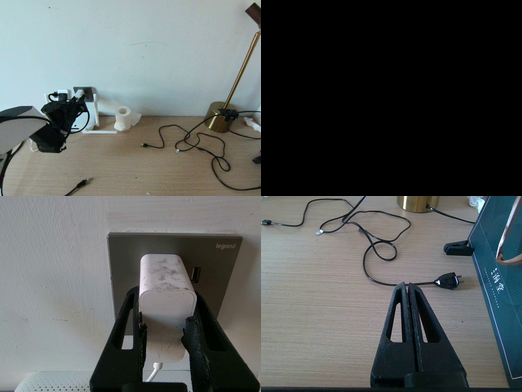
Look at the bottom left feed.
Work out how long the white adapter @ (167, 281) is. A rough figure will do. around 7 cm
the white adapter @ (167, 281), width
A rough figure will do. around 3 cm
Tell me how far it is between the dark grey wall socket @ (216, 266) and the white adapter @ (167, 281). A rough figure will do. around 5 cm
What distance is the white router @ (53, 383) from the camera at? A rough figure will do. around 20 cm
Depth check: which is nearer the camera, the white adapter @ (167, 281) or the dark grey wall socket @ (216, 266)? the white adapter
